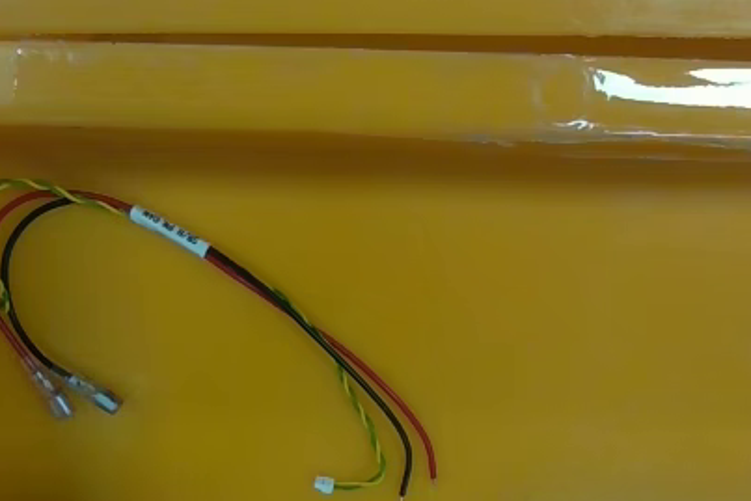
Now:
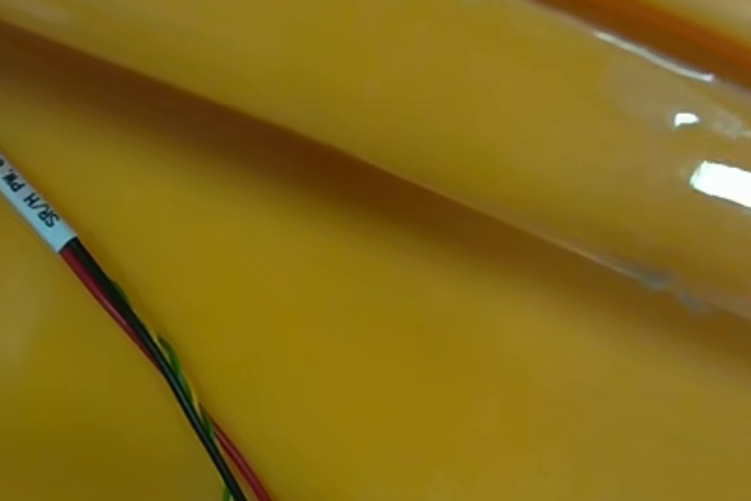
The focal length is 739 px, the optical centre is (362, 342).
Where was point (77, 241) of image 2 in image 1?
[212, 247]
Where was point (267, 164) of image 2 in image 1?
[303, 168]
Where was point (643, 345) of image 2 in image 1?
[556, 198]
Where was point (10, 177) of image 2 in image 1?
[165, 224]
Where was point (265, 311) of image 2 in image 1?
[329, 253]
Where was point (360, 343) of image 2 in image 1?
[389, 253]
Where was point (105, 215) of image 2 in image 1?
[223, 227]
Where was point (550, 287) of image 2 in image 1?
[487, 182]
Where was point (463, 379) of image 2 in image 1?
[456, 254]
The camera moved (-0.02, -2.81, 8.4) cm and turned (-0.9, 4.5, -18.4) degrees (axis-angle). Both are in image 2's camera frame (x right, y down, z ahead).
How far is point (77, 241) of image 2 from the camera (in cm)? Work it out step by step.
Same point in image 1: (212, 247)
Lens distortion: small
Without the rotation = (212, 247) rotated by (0.9, -4.5, 18.4) degrees = (192, 181)
Shift in x = 192 - 77 = 115 px
Pixels from centre = 192 - 362 = -170 px
Depth = (focal length * move right - pixels from centre * move ahead) / shift = (739 * (-0.02) - (-170) * 8.4) / 115 = (-14.78 - (-1428)) / 115 = 1413.22 / 115 = 12.3 cm
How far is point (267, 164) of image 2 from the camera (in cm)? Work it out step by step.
Same point in image 1: (303, 168)
Lens distortion: small
Without the rotation = (303, 168) rotated by (0.9, -4.5, 18.4) degrees = (305, 136)
Shift in x = 305 - 267 = 38 px
Pixels from centre = 305 - 362 = -57 px
Depth = (focal length * move right - pixels from centre * move ahead) / shift = (739 * (-0.02) - (-57) * 8.4) / 38 = (-14.78 - (-478.8)) / 38 = 464.02 / 38 = 12.2 cm
